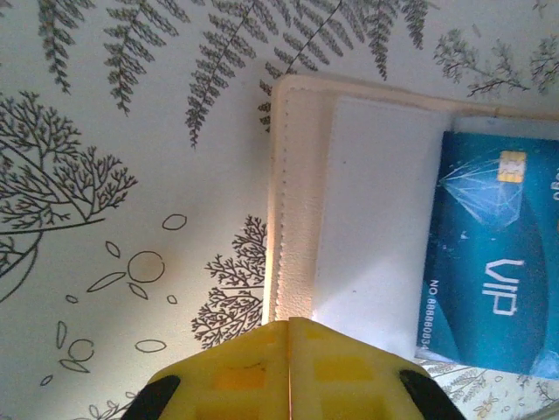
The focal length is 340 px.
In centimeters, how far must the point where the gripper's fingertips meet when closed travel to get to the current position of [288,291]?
1.7

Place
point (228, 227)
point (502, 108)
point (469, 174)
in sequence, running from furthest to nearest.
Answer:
1. point (502, 108)
2. point (469, 174)
3. point (228, 227)

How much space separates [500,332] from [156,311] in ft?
0.378

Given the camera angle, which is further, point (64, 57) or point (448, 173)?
point (448, 173)

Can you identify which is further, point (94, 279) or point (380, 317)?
point (380, 317)

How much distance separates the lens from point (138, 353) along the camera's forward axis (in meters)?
0.092

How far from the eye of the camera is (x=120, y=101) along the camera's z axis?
0.081 metres

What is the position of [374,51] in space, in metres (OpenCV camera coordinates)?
(0.030, -0.052, 0.110)

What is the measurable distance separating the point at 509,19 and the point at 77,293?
0.592 ft

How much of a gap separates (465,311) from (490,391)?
0.284 feet

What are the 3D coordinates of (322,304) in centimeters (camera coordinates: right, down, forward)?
(1.3, 3.1, 11.3)

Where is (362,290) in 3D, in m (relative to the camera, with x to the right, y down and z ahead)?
(0.028, 0.027, 0.118)

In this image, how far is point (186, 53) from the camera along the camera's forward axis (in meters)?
0.086

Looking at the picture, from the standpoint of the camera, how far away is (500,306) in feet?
0.388

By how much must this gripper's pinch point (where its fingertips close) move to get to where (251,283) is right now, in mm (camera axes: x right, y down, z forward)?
(-11, -12, 10)

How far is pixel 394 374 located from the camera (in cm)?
6.2

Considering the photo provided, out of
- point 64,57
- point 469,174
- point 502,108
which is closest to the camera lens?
point 64,57

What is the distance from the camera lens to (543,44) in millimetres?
148

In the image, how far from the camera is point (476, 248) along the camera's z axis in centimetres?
12.0

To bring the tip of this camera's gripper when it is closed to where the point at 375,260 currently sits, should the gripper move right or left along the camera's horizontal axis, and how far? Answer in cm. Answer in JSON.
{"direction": "right", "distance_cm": 3.0}

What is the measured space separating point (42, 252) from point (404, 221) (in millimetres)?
108

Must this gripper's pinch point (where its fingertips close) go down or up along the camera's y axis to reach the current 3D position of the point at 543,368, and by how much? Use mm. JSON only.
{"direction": "down", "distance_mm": 22}

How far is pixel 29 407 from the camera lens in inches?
3.25

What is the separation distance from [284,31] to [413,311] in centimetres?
10.6

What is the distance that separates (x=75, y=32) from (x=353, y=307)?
0.110 metres

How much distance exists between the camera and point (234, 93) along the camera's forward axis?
9.2 cm
